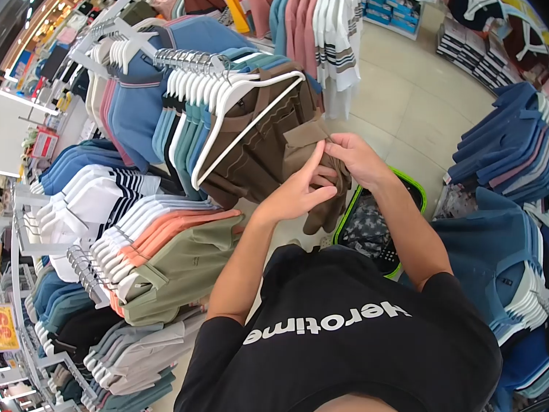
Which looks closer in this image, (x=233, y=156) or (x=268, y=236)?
(x=268, y=236)

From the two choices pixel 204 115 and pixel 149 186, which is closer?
pixel 204 115

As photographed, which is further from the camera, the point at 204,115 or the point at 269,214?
the point at 204,115

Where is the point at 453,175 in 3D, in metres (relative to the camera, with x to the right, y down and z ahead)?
(0.993, -0.180, 0.934)

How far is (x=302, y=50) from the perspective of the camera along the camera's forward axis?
67.5cm

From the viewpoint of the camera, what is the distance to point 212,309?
1.241 feet

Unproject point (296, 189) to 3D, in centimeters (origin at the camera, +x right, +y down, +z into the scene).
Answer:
(3.5, -2.8, 36.4)

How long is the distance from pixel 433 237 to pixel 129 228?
721mm

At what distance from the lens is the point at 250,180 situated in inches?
29.98

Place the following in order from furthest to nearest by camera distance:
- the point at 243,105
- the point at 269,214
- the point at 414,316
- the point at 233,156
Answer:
the point at 233,156
the point at 243,105
the point at 269,214
the point at 414,316

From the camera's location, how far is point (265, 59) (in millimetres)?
507

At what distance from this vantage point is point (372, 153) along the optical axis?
344 mm

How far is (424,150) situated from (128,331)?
2.041m

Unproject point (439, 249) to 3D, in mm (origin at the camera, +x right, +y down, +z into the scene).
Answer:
(305, 75, 320)

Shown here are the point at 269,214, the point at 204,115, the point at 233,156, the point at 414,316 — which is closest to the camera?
the point at 414,316

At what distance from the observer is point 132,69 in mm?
388

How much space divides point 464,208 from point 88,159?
1999 millimetres

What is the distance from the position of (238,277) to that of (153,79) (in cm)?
53.1

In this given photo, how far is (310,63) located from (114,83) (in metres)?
0.663

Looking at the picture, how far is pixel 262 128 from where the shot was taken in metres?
0.613

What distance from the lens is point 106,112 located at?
1.480 feet

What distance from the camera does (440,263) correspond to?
0.313m

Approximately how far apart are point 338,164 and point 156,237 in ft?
1.533
